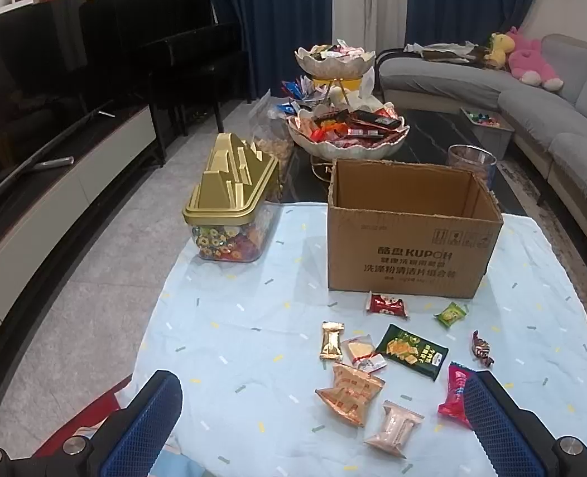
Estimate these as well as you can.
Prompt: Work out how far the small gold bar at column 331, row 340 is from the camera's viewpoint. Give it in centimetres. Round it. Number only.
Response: 44

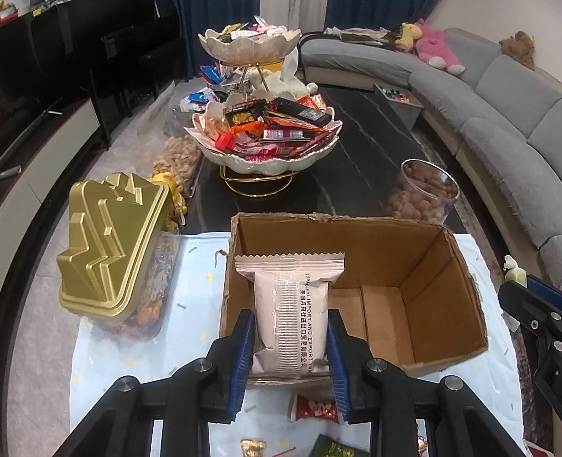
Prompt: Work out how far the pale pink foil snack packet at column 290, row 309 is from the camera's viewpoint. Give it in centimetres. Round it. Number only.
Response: 10

